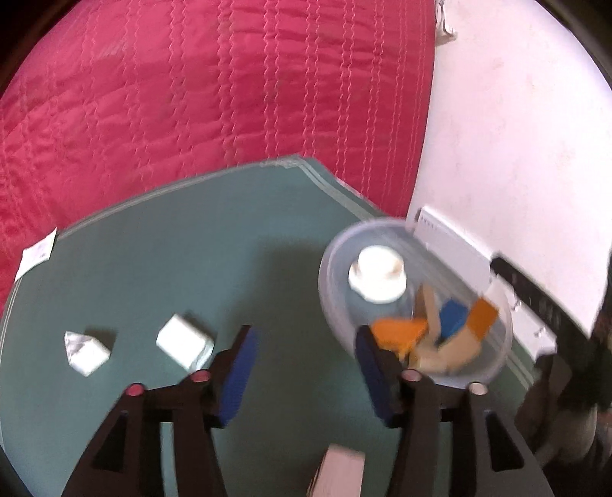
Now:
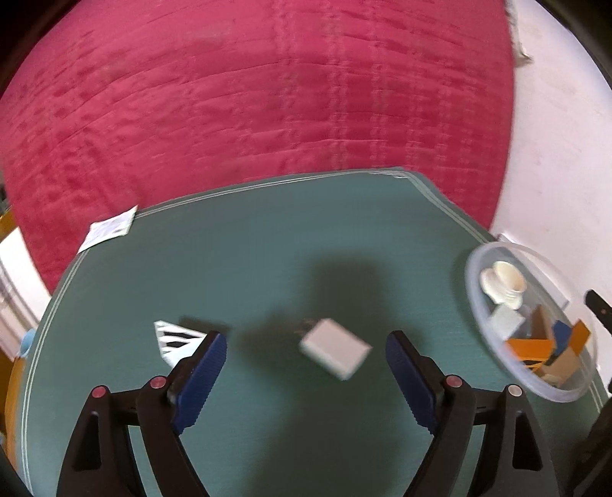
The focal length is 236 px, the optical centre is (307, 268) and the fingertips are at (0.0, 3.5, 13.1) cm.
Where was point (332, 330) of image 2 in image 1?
[177, 327]
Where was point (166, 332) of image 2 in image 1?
[69, 341]
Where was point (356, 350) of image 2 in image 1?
[198, 343]
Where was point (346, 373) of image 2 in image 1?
[187, 365]
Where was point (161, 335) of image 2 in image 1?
[69, 345]
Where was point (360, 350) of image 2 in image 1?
[201, 343]
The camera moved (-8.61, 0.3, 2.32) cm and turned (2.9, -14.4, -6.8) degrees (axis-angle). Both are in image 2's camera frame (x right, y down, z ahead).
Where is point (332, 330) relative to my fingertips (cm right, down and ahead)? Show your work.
Match in image 1: (177, 327)
Lens distortion: too large to triangulate
Depth by eye ≈ 17.3 cm
Right of the camera ≈ 1.8 cm
Down from the camera ≈ 4.7 cm
From the fingertips = (right, down, depth) − fingertips = (1.8, 4.7, 17.3) − (0.0, 3.5, 13.1) = (1.8, 1.2, 4.2) cm
Between the fingers? no
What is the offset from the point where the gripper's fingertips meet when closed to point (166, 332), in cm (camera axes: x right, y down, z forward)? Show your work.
Match in image 1: (69, 341)
Lens distortion: too large to triangulate
Depth by eye ≈ 16.3 cm
Right of the camera ≈ -11.5 cm
Down from the camera ≈ 5.3 cm
From the fingertips = (right, down, depth) − fingertips = (-11.5, 5.3, 16.3) − (0.0, 3.5, 13.1) = (-11.5, 1.8, 3.2) cm
Between the fingers? no
